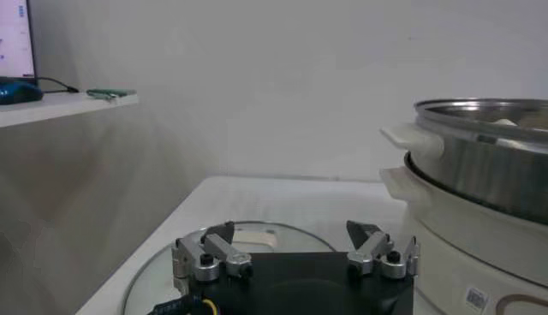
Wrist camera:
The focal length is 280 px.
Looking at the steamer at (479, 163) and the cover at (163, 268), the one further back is the cover.
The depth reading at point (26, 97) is 437 mm.
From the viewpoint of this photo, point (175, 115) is 701 mm away.
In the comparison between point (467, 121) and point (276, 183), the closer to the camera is point (467, 121).
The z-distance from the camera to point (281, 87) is 649 mm.
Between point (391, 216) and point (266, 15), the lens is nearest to point (391, 216).
